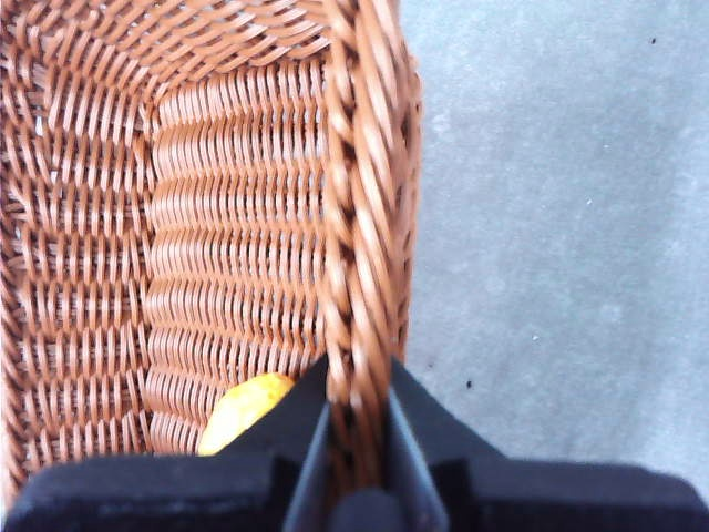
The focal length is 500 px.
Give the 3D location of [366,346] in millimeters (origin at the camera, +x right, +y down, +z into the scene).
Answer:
(1, 17, 102)

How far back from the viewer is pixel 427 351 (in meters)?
0.295

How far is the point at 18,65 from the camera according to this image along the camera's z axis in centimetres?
21.0

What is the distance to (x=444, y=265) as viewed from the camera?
0.309m

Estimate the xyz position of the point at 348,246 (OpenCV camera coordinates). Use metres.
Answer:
(-0.003, -0.004, 0.104)

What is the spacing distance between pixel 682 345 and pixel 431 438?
225mm

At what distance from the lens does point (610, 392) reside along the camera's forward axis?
25.7 cm

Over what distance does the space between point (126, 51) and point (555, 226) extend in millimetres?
238

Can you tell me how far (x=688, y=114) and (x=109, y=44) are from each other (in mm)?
304

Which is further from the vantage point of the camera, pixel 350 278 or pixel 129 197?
pixel 129 197

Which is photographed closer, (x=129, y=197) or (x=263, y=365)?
(x=263, y=365)

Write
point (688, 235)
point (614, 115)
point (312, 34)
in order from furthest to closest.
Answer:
point (614, 115)
point (688, 235)
point (312, 34)

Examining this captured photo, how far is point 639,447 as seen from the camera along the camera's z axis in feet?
0.805

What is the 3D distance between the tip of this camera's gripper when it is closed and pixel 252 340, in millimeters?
77

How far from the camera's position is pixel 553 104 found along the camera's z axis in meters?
0.318

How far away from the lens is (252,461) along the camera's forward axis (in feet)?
0.189

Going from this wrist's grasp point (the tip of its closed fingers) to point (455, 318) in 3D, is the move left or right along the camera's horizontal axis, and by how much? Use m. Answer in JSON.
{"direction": "right", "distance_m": 0.055}

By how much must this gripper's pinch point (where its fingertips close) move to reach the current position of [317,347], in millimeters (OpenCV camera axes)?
(-16, 4, 45)

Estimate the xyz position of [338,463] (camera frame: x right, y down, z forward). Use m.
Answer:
(-0.005, 0.037, 0.093)

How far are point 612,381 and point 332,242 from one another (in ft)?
0.702

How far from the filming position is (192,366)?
218 mm

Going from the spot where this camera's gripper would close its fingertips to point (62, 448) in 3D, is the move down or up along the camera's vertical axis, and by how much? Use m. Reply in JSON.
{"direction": "down", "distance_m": 0.054}

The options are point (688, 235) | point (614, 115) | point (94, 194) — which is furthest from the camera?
point (614, 115)

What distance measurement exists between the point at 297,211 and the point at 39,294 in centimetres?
12.3

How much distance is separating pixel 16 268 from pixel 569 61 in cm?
32.9

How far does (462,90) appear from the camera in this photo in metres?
0.345

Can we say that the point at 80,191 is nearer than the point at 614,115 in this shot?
Yes
